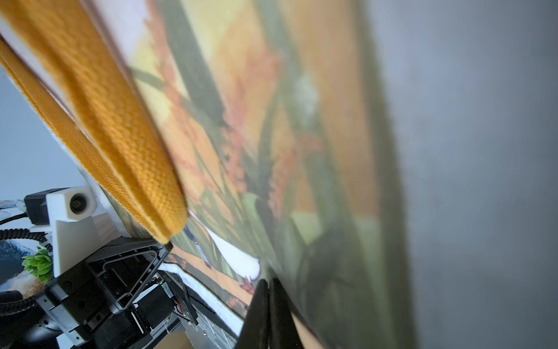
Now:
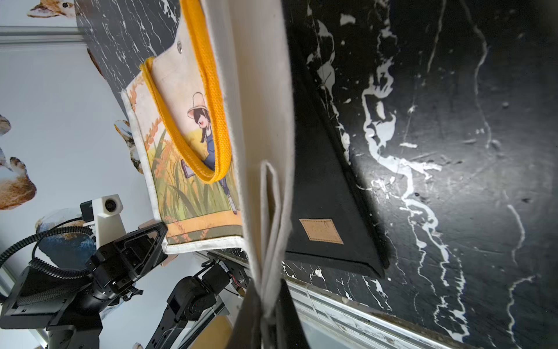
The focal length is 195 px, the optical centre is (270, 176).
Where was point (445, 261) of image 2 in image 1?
out of view
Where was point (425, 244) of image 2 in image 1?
out of view
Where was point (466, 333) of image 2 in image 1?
out of view
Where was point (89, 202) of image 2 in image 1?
moved
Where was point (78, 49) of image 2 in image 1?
out of view
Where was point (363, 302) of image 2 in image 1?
out of view
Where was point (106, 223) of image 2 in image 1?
moved
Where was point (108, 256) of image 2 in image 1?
moved
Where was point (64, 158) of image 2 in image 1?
out of view
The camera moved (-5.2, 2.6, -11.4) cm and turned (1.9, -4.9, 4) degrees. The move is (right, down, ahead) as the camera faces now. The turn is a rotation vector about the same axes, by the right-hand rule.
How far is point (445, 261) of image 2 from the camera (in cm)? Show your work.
Same point in image 1: out of view, so can't triangulate
Estimated depth ≈ 16.1 cm
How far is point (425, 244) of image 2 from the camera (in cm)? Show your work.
Same point in image 1: out of view, so can't triangulate
Estimated depth ≈ 16.7 cm
